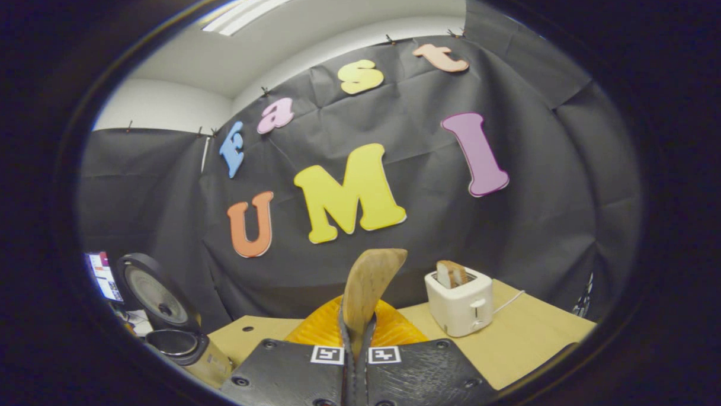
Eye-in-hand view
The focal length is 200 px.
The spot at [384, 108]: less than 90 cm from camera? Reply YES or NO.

YES

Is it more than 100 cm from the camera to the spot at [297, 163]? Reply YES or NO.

NO

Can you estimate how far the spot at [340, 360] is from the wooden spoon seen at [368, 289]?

Around 4.7 cm.

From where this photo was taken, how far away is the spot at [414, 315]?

52.3 cm or so.

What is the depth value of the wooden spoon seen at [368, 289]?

It's 9.3 cm away.

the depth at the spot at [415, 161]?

The spot at [415, 161] sits about 59.2 cm away.

